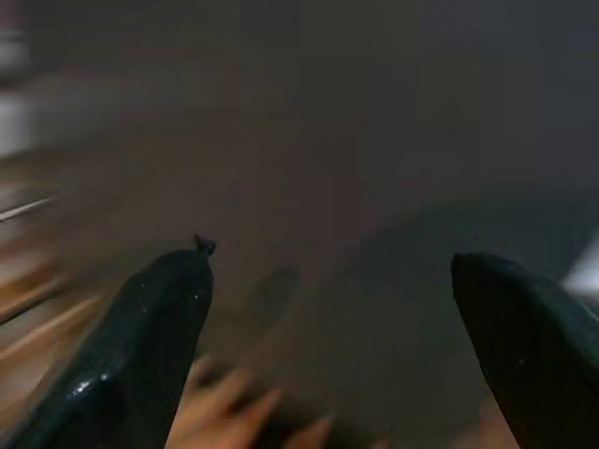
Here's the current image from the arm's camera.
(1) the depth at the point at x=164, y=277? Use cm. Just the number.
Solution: 7.6
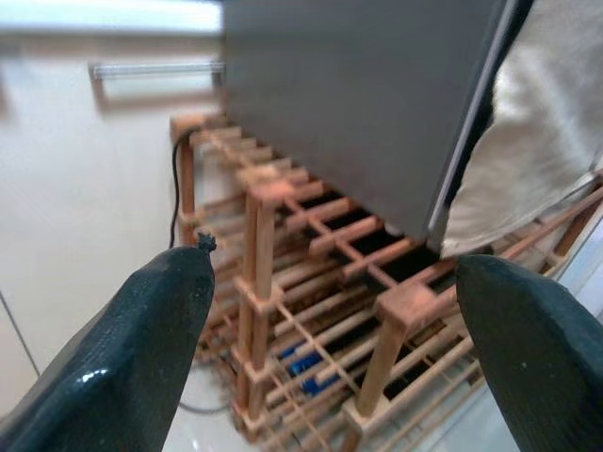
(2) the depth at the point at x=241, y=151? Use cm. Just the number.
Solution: 57.5
